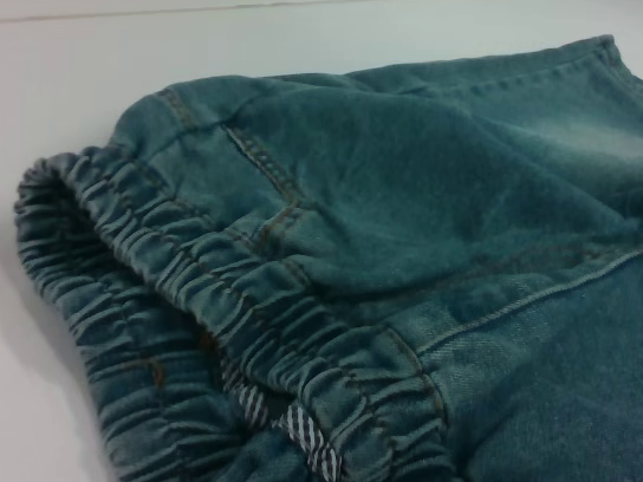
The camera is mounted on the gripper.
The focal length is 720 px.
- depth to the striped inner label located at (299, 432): 8.2 in
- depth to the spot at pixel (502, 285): 10.8 in
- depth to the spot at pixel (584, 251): 12.1 in
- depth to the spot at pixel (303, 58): 18.3 in
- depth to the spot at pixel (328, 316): 9.6 in
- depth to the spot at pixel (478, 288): 10.7 in
